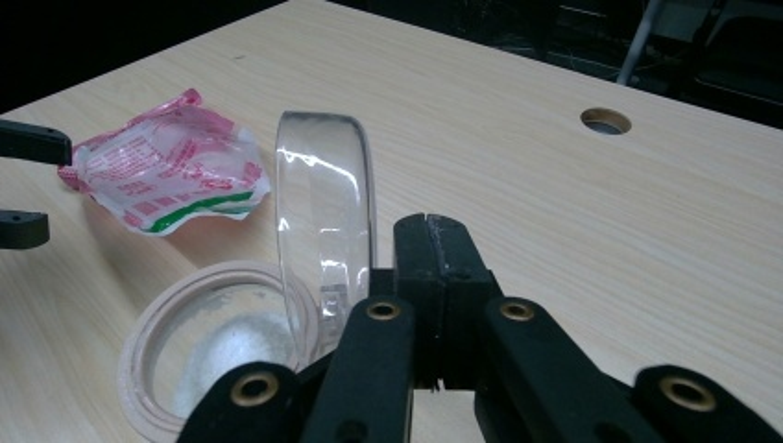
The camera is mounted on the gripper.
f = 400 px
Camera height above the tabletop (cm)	24.2
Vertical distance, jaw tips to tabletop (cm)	15.4
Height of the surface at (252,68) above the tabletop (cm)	0.0
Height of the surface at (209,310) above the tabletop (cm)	8.0
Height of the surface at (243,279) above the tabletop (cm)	9.0
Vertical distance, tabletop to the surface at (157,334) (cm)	8.8
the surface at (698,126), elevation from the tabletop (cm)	0.0
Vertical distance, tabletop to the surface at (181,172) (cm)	3.3
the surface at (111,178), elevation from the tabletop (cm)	3.9
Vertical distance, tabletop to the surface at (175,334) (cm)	8.1
